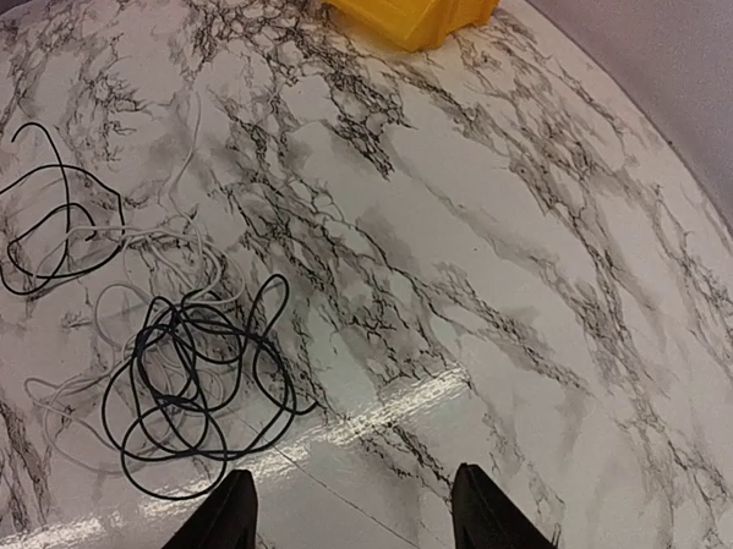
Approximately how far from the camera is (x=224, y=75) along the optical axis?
0.325m

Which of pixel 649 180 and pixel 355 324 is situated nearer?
pixel 355 324

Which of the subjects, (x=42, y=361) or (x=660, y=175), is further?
(x=660, y=175)

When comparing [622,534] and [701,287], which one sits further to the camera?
[701,287]

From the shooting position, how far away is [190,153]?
285 mm

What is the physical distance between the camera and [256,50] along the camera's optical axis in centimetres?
34.3

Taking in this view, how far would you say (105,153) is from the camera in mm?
280

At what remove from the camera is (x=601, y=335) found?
0.848 ft

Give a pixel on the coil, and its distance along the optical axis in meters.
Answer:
(197, 378), 0.220 meters

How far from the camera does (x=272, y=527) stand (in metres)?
0.192

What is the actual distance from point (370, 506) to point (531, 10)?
55.3cm

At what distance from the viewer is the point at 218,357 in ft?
0.749

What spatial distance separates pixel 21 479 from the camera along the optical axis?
177 millimetres

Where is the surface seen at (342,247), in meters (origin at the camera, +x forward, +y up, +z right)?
(0.265, 0.017, -0.015)

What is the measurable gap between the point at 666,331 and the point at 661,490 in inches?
4.68

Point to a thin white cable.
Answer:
(105, 292)

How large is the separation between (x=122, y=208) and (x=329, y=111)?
0.566ft

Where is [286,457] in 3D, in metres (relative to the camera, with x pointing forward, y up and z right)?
(0.210, -0.099, -0.042)

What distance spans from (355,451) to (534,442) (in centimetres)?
10.7
